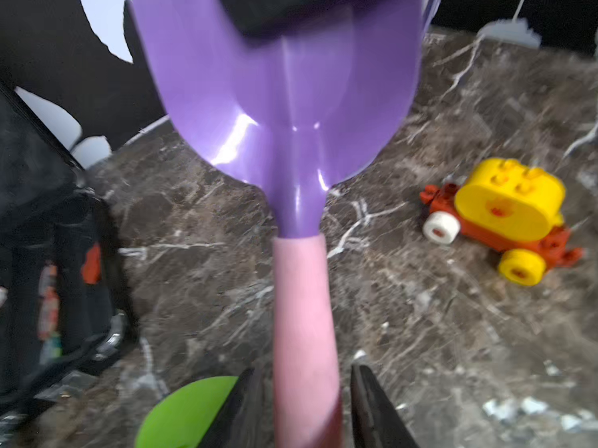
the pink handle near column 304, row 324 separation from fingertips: 30 millimeters
